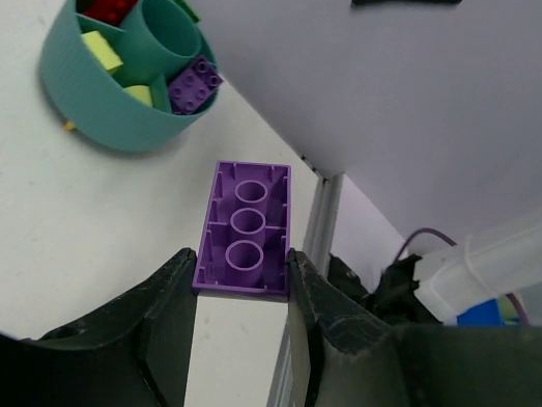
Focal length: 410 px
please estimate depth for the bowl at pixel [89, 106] ~337 millimetres
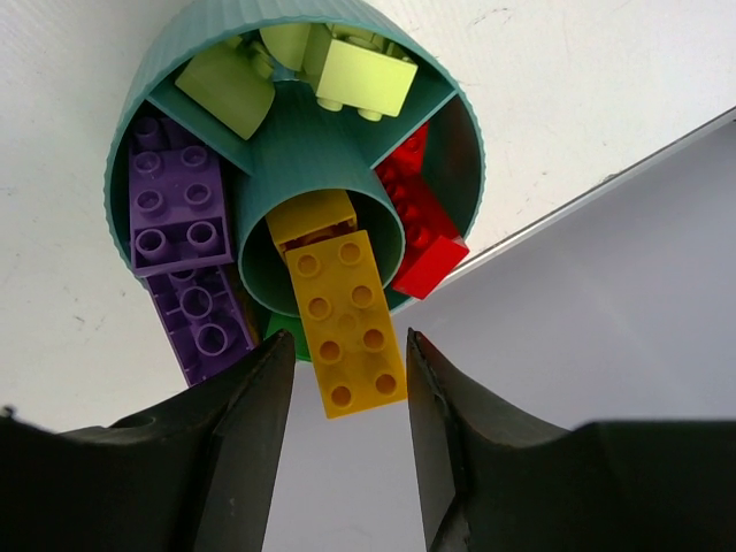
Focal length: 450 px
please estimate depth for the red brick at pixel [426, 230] ~182 millimetres
